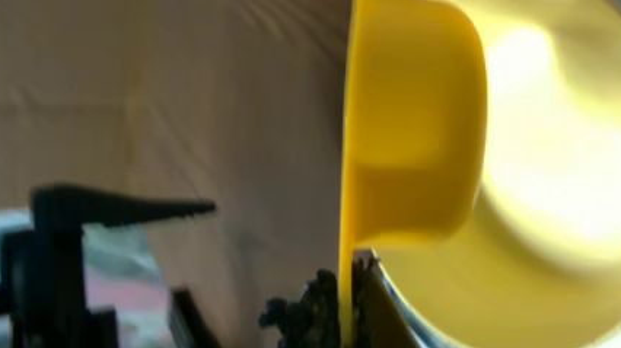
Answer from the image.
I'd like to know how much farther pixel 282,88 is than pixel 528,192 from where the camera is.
238 mm
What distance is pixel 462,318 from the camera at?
161 mm
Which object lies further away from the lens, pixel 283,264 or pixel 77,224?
pixel 283,264
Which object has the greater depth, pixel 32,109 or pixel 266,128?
pixel 32,109
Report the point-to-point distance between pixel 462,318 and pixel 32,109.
851 mm
